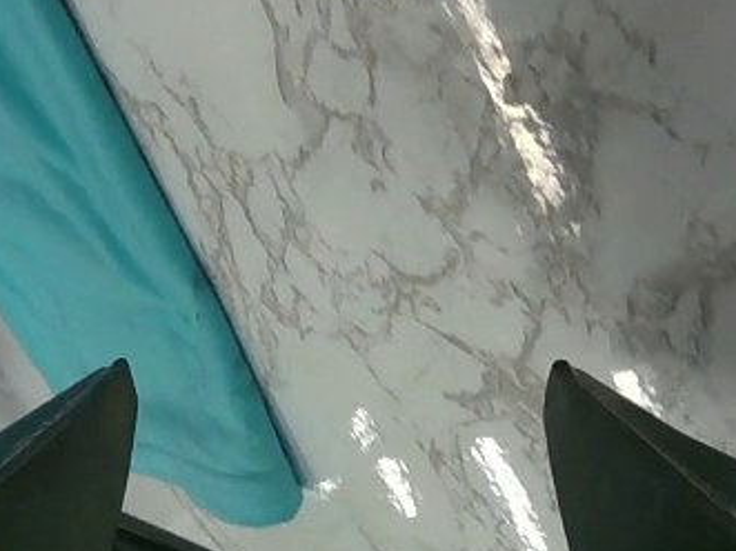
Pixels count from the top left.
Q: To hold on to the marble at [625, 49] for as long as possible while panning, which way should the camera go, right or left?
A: right
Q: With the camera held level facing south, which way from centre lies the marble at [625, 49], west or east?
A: west
